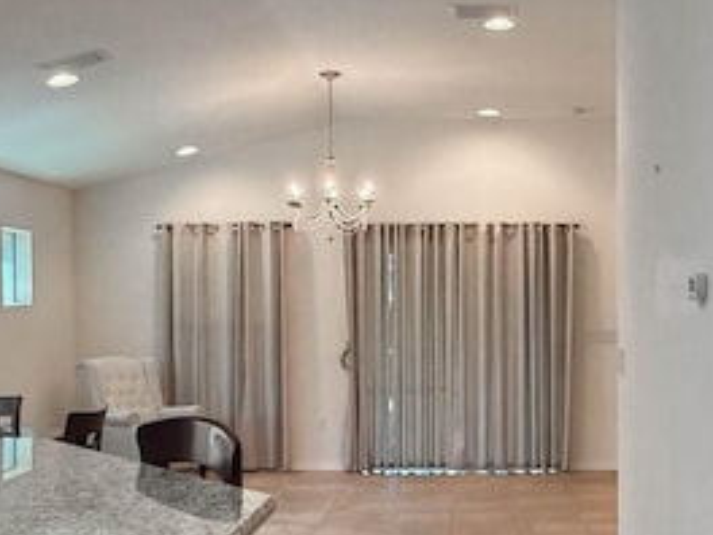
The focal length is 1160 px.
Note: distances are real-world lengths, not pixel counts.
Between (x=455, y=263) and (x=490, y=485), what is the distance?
201cm

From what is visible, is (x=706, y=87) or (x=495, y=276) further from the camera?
(x=495, y=276)

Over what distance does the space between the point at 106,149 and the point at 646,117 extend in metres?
5.75

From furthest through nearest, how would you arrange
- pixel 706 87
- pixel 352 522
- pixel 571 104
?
1. pixel 571 104
2. pixel 352 522
3. pixel 706 87

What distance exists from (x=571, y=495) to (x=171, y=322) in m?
4.01

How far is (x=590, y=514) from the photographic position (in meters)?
7.78

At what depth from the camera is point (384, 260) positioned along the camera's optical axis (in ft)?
33.7

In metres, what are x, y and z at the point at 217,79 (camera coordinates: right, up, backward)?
(-0.92, 1.24, -7.91)

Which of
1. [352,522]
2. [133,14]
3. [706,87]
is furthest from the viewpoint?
[352,522]

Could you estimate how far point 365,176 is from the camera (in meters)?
10.4

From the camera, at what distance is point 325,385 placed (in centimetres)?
1041

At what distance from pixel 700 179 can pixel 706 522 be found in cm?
104

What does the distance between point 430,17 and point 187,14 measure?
131 cm

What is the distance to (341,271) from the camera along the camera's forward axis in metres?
10.4

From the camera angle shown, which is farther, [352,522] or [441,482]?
[441,482]

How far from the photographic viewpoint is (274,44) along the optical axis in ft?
23.7

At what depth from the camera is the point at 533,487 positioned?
910 centimetres

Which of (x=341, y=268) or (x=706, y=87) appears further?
(x=341, y=268)

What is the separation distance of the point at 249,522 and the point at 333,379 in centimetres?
868

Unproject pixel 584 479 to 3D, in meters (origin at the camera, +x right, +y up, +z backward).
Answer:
(1.91, -1.77, -9.54)

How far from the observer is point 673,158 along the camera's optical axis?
4.08m

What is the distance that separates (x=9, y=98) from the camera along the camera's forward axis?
740 cm

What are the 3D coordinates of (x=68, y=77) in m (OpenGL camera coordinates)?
(-1.73, 1.13, -7.17)
